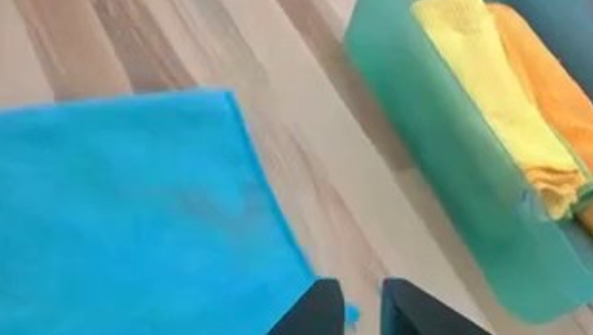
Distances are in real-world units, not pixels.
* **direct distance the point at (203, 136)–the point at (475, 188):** 16.0 centimetres.
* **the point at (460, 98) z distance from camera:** 36.0 centimetres.
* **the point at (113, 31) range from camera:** 37.7 centimetres.
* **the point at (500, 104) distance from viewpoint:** 35.1 centimetres.
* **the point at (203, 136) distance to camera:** 35.1 centimetres.
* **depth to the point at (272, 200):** 34.2 centimetres.
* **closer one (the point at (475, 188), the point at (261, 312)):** The point at (261, 312).
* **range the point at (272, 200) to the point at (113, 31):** 14.3 centimetres.
